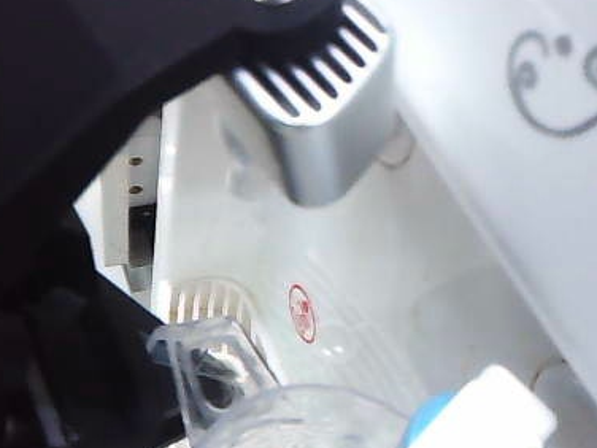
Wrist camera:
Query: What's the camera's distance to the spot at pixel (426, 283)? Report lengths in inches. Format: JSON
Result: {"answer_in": 8.2}
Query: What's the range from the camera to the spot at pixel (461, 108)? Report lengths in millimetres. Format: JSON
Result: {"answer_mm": 111}
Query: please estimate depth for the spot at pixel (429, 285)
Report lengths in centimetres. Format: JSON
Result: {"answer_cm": 20.7}
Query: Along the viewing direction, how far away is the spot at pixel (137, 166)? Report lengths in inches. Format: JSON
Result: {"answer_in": 19.9}
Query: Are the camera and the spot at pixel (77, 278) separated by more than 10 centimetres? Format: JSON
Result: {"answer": true}
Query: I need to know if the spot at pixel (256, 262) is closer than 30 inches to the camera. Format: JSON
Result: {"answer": true}
